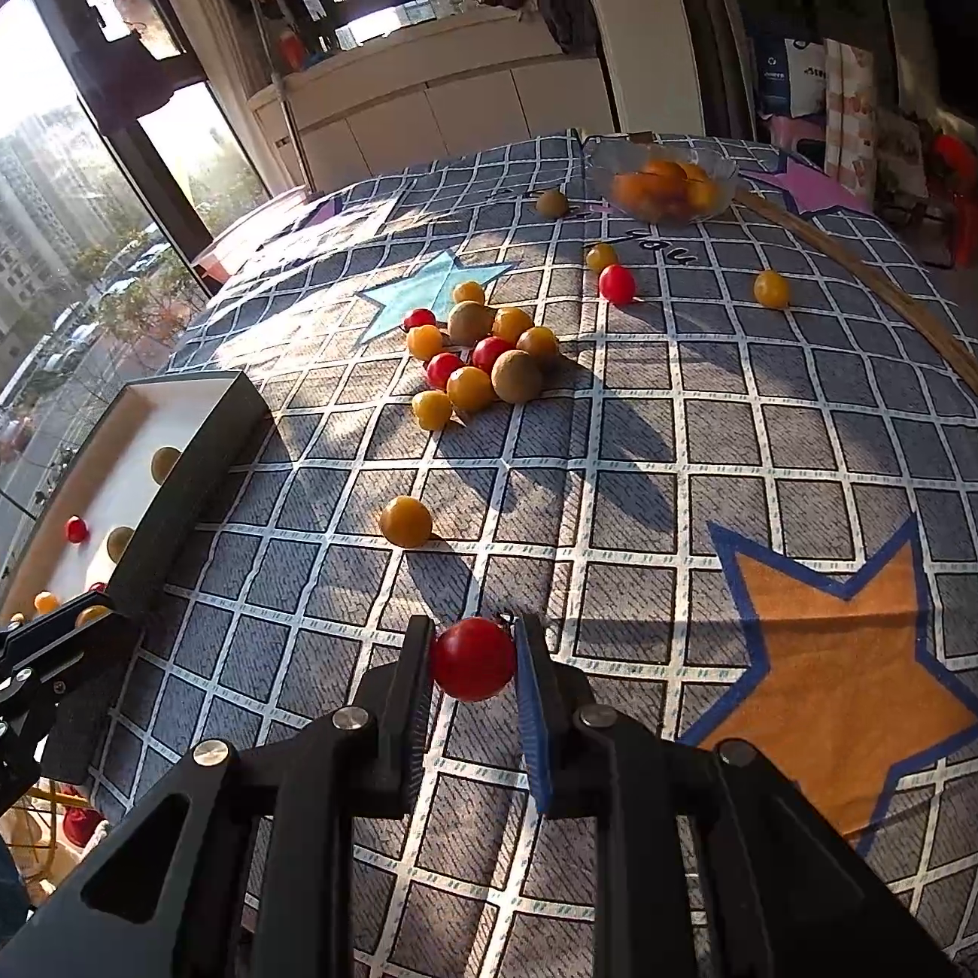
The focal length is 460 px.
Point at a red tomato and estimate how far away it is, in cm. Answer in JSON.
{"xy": [472, 657], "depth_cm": 11.1}
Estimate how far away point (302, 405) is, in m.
0.277
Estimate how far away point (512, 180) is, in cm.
41.7
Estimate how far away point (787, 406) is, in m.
0.179
